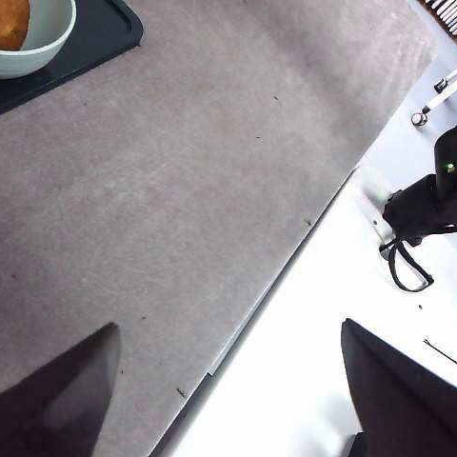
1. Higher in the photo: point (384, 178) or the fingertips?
Point (384, 178)
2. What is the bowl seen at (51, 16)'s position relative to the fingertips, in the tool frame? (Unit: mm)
Left 146mm, up 109mm, forward 281mm
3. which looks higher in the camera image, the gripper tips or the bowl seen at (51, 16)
The bowl seen at (51, 16)
